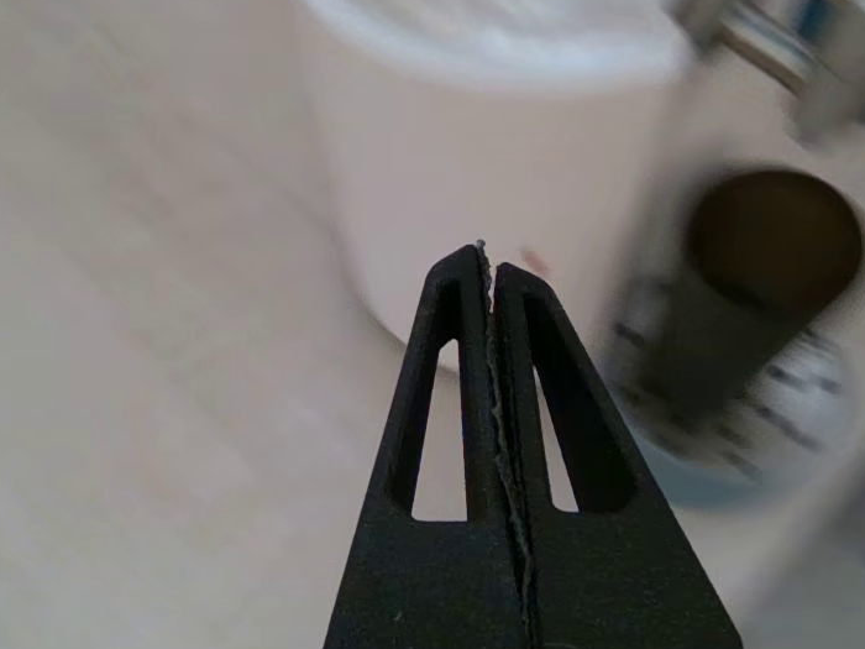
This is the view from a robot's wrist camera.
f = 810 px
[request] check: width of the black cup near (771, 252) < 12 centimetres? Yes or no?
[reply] Yes.
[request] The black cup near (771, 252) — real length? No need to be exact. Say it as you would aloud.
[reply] Thirteen centimetres.
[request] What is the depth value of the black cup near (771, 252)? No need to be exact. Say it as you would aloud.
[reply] Thirty-four centimetres.
